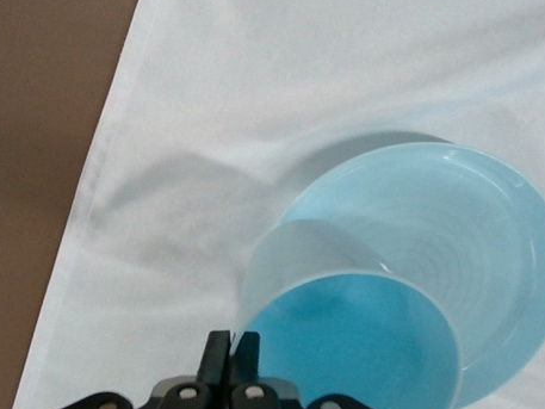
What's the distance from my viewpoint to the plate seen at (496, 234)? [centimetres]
27.8 cm
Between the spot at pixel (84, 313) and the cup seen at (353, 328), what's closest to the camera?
the cup seen at (353, 328)
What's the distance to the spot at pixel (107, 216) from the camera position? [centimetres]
27.1 cm
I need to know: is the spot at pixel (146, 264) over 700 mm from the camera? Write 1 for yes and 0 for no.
0
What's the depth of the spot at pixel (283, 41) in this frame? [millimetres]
244 mm
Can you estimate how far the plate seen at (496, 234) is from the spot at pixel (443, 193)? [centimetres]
4.4 cm
